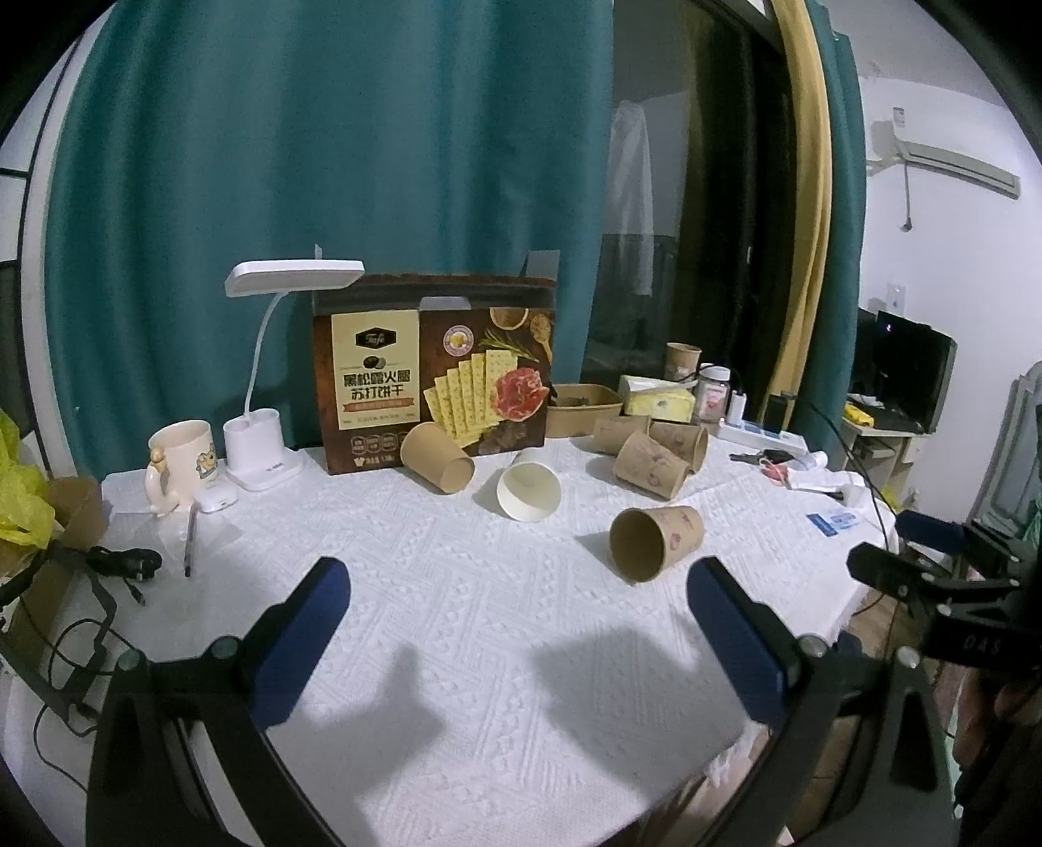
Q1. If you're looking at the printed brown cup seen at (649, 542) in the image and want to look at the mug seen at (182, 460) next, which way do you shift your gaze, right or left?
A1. left

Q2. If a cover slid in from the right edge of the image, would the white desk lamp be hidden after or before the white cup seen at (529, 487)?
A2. after

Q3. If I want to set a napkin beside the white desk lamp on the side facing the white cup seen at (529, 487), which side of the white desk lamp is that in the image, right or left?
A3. right

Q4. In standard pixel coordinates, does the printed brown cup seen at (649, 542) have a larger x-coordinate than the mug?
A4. yes

